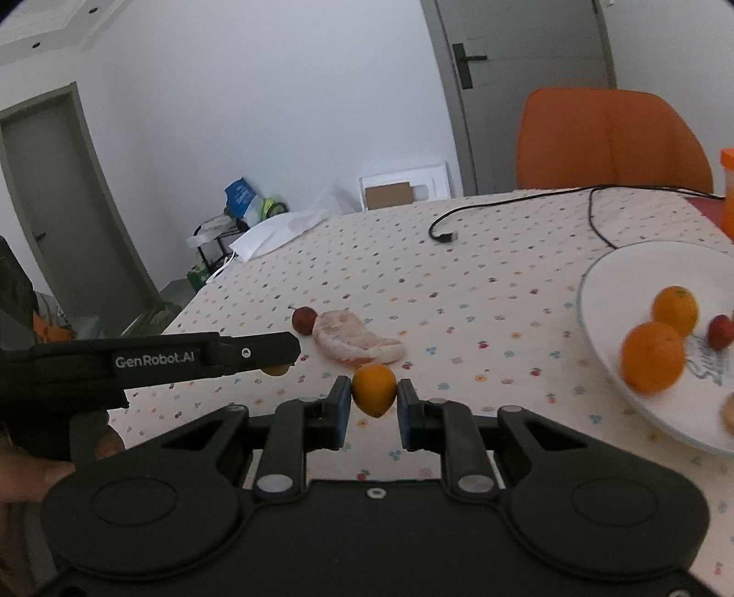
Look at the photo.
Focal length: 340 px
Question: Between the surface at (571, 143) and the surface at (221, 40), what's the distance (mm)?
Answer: 1870 millimetres.

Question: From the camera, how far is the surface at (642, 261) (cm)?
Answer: 20.8 centimetres.

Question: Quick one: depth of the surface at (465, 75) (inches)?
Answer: 50.3 inches.

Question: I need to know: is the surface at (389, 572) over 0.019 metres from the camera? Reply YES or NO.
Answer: YES.

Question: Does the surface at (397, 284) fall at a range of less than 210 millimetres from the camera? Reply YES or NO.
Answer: NO.

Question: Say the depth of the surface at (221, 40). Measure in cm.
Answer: 133.8 centimetres.

